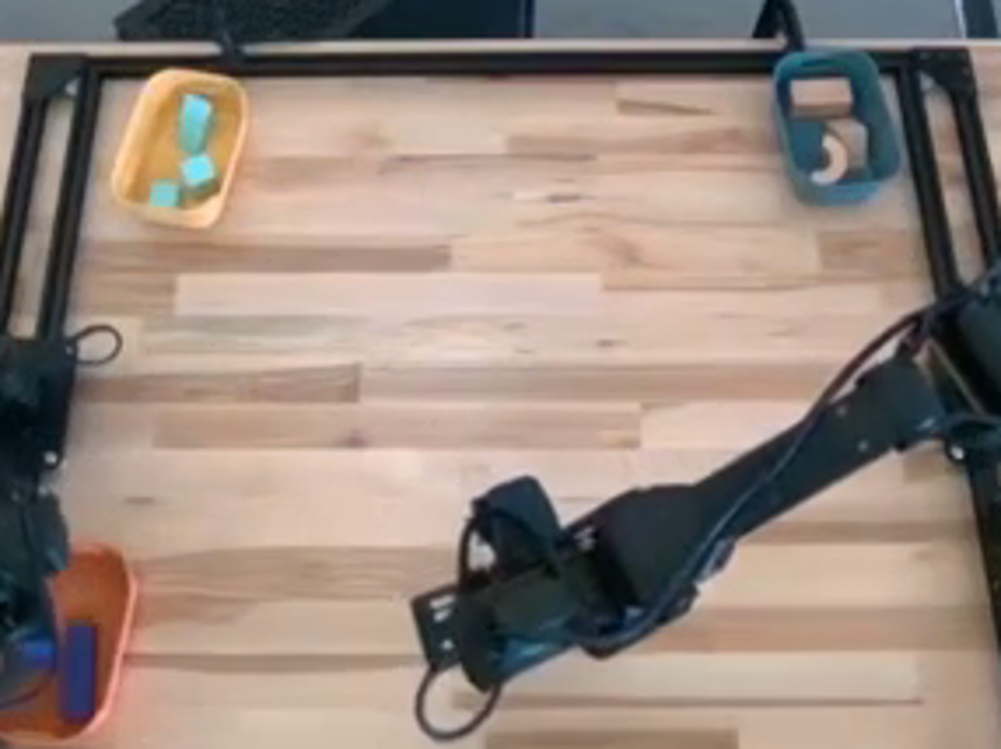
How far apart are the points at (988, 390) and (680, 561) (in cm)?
21.5
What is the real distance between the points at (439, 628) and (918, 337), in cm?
38.3
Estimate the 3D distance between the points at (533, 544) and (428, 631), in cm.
9.6
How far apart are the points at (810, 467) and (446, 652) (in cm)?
29.7
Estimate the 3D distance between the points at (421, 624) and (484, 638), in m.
0.10
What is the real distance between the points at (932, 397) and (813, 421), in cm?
6.9
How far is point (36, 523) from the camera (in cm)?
81.4
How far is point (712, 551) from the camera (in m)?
0.68
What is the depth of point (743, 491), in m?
0.68
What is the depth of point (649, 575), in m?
0.69
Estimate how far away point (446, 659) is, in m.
0.78
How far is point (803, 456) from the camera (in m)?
0.67
